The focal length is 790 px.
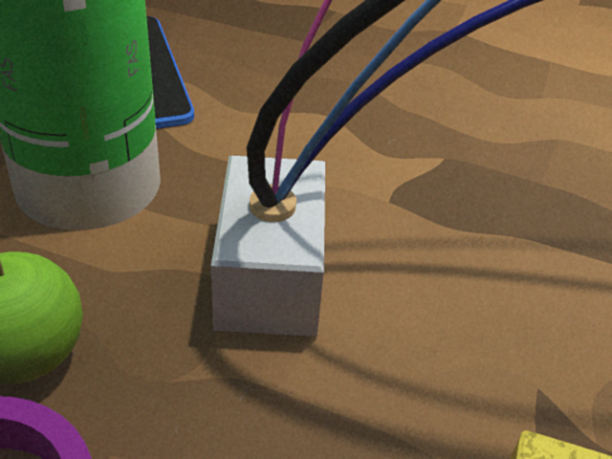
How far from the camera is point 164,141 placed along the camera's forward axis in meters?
0.53

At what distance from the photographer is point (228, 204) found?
0.41 metres

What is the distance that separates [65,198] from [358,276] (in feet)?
0.56

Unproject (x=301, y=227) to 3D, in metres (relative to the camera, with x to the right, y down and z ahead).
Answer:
(-0.002, -0.001, 0.395)

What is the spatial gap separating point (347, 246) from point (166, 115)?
0.538 ft

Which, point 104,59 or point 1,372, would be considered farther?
point 104,59

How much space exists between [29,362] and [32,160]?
12.6 cm

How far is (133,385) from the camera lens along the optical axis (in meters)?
0.38

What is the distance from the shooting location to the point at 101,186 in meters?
0.44

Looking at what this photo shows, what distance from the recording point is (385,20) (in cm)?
66.9

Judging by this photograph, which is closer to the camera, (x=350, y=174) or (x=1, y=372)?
(x=1, y=372)

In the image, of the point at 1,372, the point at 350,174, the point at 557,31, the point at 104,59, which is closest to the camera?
the point at 1,372

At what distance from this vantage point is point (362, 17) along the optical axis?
29.1cm

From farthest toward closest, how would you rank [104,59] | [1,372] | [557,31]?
[557,31] → [104,59] → [1,372]

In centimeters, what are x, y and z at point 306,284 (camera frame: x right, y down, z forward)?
(0.0, 2.6, 38.1)

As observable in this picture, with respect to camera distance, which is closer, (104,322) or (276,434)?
(276,434)

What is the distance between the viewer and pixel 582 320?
1.405 ft

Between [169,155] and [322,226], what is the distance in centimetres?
15.9

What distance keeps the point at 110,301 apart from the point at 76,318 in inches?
2.08

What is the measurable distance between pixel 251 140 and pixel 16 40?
0.13 m

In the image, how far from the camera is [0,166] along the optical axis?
49.7 cm

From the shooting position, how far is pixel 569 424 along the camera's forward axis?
1.242ft

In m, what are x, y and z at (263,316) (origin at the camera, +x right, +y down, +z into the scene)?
(-0.021, 0.043, 0.398)
